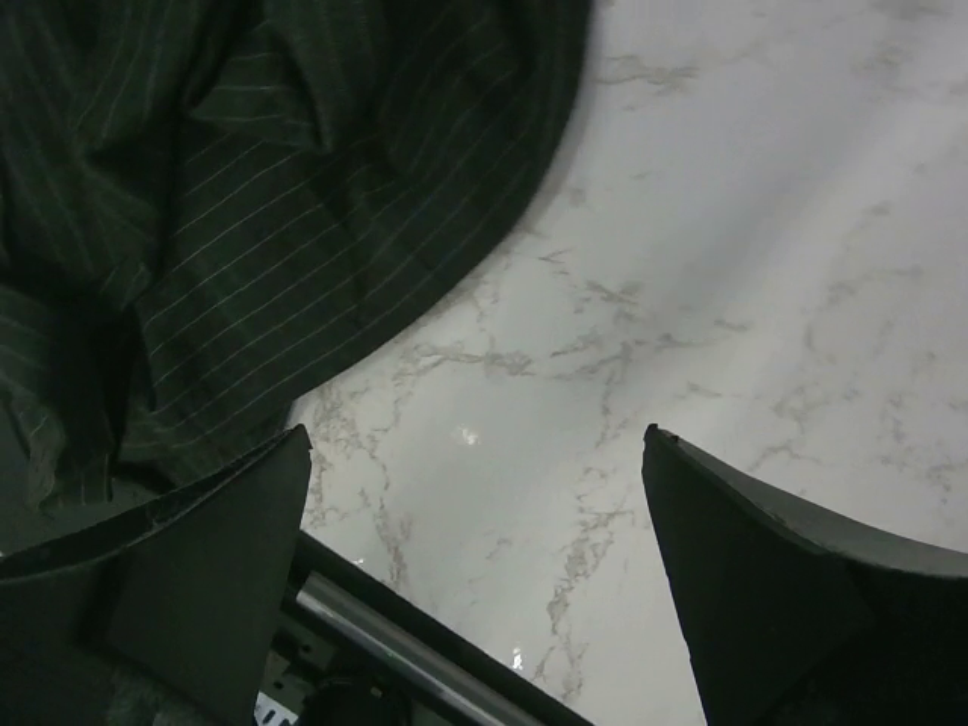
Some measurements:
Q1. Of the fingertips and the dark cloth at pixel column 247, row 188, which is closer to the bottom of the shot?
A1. The fingertips

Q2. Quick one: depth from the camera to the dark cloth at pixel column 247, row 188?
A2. Roughly 9.9 in

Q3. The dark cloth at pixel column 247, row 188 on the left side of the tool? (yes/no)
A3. Yes

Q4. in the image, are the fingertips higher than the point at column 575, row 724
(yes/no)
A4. Yes

